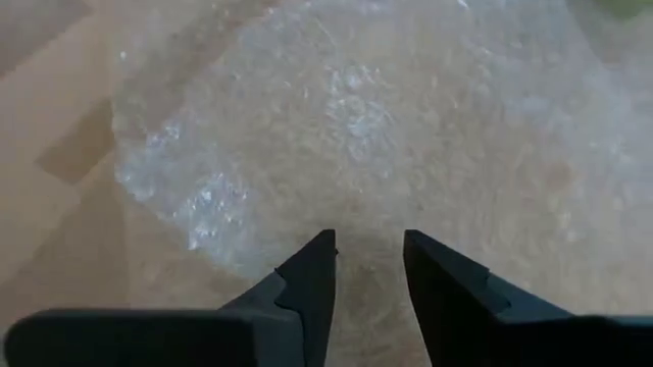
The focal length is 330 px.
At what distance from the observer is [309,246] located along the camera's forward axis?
90 millimetres

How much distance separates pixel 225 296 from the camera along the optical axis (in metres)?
0.11

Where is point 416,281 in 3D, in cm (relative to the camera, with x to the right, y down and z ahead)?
(2.3, 2.5, 8.7)

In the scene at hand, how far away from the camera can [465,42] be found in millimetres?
162

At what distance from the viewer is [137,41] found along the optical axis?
128 mm

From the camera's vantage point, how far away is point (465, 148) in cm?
14.2

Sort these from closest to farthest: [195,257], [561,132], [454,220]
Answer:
[195,257] < [454,220] < [561,132]

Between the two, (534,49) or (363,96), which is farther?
(534,49)

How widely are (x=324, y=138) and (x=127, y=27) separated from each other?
0.09m

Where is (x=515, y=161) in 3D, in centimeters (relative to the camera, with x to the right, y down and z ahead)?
(8.2, -1.1, 14.5)

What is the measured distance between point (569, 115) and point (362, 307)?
0.14 m

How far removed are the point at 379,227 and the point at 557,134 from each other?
104 mm

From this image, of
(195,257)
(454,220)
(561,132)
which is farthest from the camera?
(561,132)

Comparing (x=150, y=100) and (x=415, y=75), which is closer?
(x=150, y=100)

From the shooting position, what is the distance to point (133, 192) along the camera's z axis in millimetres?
110

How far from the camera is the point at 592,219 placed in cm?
14.4

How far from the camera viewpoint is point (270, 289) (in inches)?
2.60

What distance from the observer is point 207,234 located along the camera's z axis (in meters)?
0.11

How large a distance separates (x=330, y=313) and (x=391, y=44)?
12.1cm

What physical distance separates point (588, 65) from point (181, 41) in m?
0.20

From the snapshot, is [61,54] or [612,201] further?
[612,201]

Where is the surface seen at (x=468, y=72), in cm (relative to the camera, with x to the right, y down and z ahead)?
(6.6, -5.4, 15.6)

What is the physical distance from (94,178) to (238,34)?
78 mm
